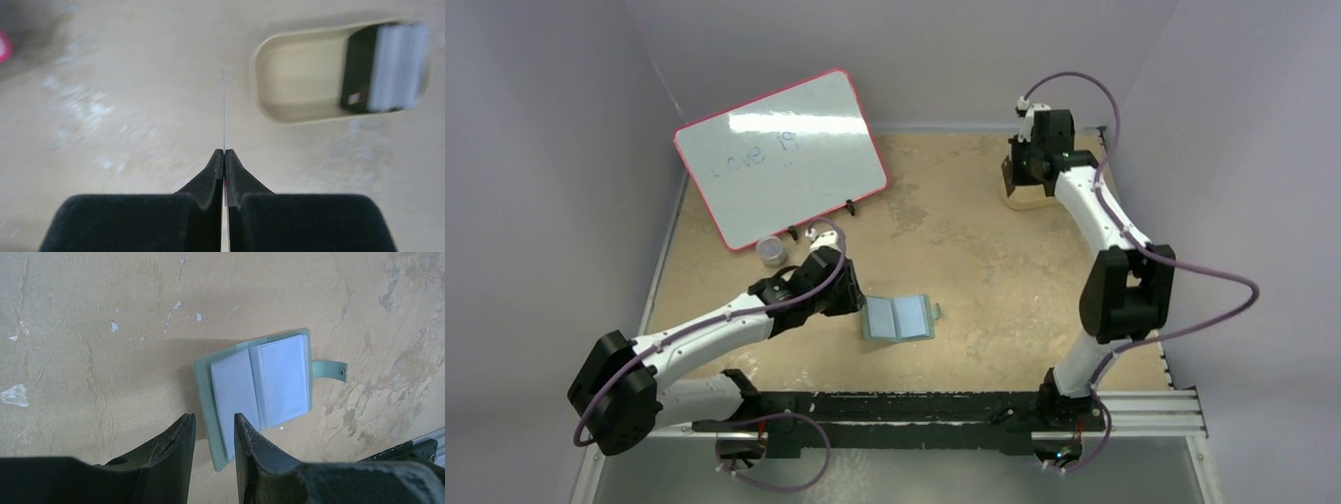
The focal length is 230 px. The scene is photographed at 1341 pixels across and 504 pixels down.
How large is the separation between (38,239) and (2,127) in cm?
17.2

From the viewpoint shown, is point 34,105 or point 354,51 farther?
point 34,105

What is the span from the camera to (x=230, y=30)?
290 millimetres

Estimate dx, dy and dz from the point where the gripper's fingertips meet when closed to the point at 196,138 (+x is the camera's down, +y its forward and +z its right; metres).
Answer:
(-0.003, 0.157, -0.038)

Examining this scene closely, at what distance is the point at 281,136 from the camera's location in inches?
11.83

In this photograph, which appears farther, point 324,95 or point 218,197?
point 324,95

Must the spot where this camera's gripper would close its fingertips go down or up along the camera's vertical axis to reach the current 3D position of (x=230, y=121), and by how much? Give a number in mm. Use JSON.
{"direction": "up", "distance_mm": 26}

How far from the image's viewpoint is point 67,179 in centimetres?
32.3

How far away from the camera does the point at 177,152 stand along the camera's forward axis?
12.21 inches

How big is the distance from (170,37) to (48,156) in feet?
0.796

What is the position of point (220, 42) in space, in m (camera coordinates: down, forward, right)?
(-0.112, 0.292, -0.009)

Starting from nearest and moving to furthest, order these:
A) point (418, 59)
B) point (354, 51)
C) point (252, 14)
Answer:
point (418, 59) → point (354, 51) → point (252, 14)

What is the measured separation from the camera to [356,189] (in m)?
0.303

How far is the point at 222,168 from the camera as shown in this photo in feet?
0.353

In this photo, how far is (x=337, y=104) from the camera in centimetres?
29.2

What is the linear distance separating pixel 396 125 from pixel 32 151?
49.9cm

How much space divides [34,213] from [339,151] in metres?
0.443

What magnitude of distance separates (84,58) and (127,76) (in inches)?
2.51

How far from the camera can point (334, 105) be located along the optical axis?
0.960ft

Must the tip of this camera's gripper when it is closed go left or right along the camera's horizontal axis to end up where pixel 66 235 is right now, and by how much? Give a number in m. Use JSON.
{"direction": "left", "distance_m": 0.020}

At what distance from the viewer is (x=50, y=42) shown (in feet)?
0.995

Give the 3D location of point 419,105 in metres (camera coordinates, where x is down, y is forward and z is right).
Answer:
(-0.031, 0.286, 0.245)

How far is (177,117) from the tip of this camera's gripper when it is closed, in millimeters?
172

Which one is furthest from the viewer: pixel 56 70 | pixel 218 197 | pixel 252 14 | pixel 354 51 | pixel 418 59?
pixel 56 70

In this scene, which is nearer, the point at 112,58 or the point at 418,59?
the point at 418,59

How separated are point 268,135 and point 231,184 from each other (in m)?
0.220

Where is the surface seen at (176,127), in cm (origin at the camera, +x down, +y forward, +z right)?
(-0.4, 30.7, -6.8)
